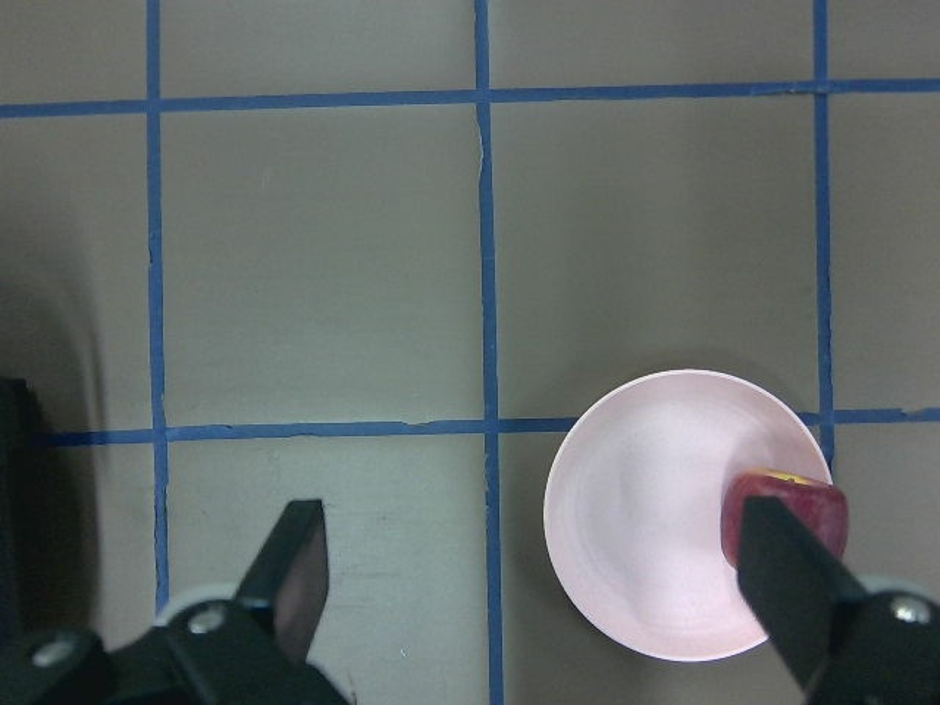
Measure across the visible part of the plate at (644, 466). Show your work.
Physical size ≈ 19.4 cm
Edge pixels: (621, 643), (731, 376)
Size in the image = sqrt((731 - 621)^2 + (643 - 376)^2) = 289 px
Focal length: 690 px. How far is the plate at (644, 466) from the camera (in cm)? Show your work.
Depth = focal length * physical size / size in the image = 690 * 19.4 / 289 = 46.3 cm
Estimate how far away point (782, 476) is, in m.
0.442
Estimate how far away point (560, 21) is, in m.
0.491
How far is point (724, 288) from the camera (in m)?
0.488
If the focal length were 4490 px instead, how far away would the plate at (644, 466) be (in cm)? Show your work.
Depth = focal length * physical size / size in the image = 4490 * 19.4 / 289 = 301.4 cm
